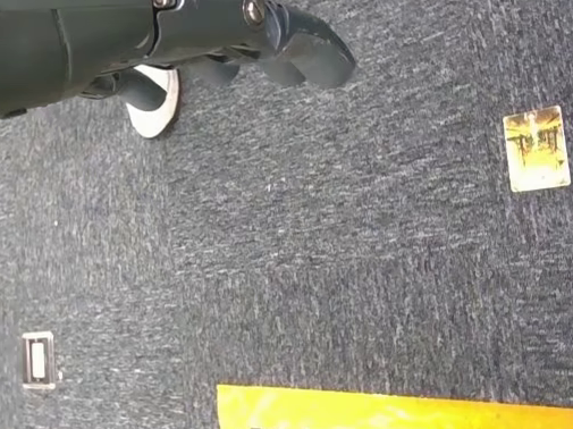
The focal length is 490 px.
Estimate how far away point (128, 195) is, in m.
0.919
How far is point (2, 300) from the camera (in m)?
1.172
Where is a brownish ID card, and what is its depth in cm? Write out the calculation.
Location: (538, 161)
Edge pixels: (531, 111), (541, 189)
Size in the image = sqrt((541 - 531)^2 + (189 - 111)^2) = 79 px
Physical size: about 8.6 cm
Distance = focal length * physical size / size in the image = 490 * 8.6 / 79 = 53.3 cm
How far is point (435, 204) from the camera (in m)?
0.588
